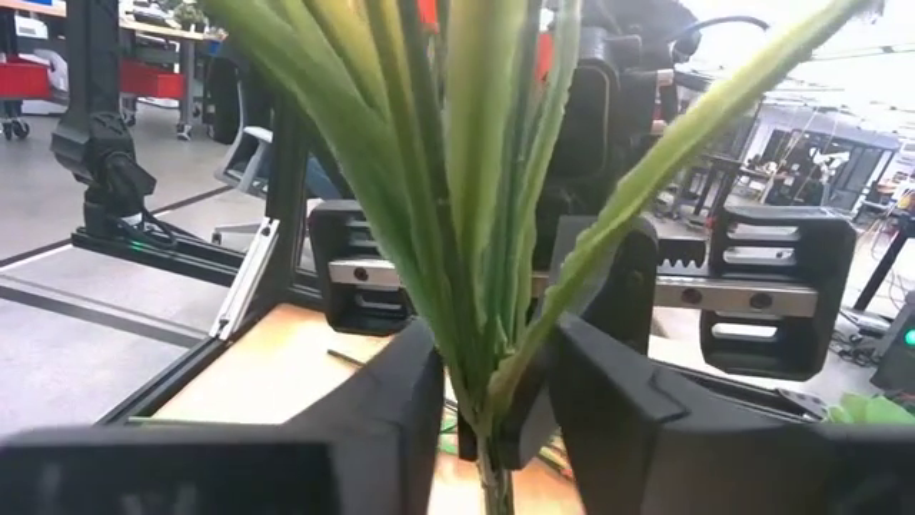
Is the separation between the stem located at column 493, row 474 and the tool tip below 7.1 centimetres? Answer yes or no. yes
